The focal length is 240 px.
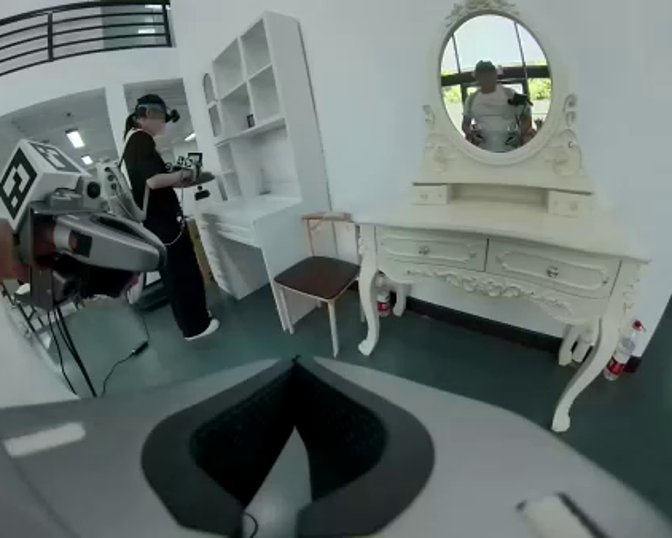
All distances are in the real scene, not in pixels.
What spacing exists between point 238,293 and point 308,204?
1.00 meters

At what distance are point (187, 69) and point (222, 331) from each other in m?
2.92

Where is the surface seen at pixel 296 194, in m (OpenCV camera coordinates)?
(-0.289, -0.563, 1.747)

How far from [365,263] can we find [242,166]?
1.39 m

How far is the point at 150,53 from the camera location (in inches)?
66.43

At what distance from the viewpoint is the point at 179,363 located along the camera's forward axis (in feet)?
4.37

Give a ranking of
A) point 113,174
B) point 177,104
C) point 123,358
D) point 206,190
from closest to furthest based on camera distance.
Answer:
point 113,174
point 123,358
point 206,190
point 177,104

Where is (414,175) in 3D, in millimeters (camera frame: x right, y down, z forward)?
(422, -478, 1194)

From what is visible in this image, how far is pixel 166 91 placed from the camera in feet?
7.39

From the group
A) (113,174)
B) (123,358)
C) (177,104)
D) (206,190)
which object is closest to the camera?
(113,174)

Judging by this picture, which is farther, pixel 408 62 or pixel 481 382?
pixel 481 382

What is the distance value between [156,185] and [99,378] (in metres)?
1.47

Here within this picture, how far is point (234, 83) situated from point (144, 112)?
0.79 metres

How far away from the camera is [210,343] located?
4.933 feet

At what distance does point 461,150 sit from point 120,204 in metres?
1.69

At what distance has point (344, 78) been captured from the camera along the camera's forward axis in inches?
44.42

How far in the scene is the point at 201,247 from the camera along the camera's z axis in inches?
81.80

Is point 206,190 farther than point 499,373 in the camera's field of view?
Yes

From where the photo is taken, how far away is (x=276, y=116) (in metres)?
1.21

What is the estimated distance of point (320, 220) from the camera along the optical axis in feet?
4.64

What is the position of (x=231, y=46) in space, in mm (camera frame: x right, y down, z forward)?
(-656, -1498, 1127)

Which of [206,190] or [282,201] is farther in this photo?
[206,190]

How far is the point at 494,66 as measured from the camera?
722mm
